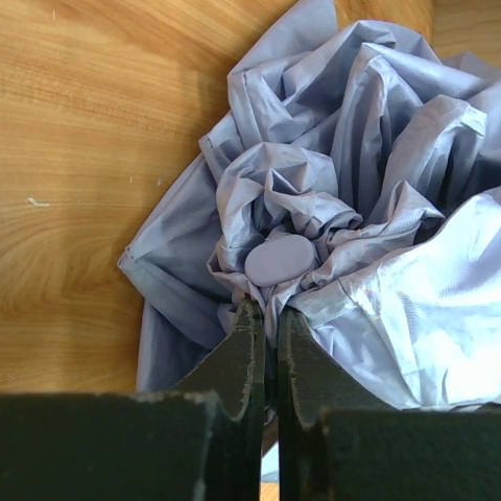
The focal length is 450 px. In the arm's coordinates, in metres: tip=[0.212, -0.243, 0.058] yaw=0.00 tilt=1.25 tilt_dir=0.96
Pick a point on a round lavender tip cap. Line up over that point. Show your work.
Round lavender tip cap: pixel (281, 259)
Where the gripper would land: (272, 307)
Error right in the image ≈ -0.005 m
Error up in the image ≈ 0.016 m
Image right, in the arm's axes = (cos(yaw), sin(yaw)) = (cos(0.00), sin(0.00)) = (1.000, 0.000)
Image up, in the arm's axes = (-sin(yaw), cos(yaw)) = (0.000, 1.000)
Move = error right · image right + error up · image up = -0.005 · (1.000, 0.000) + 0.016 · (0.000, 1.000) = (-0.005, 0.016) m
Target = tip + move = (0.212, -0.243) + (-0.005, 0.016) = (0.207, -0.227) m
Length of the move = √((-0.005)² + 0.016²) = 0.017 m
Lined up to begin with (within 0.02 m)? 0.017 < 0.02, so yes
